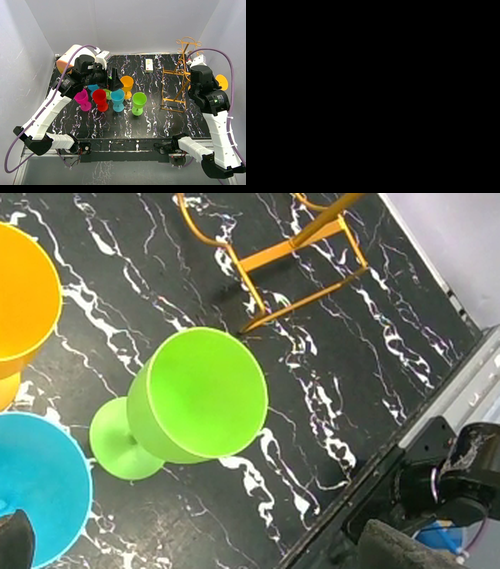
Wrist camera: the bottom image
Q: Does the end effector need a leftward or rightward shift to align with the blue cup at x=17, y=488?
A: left
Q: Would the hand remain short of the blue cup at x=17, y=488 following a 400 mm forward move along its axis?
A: no
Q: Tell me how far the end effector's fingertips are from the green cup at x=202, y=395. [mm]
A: 261 mm
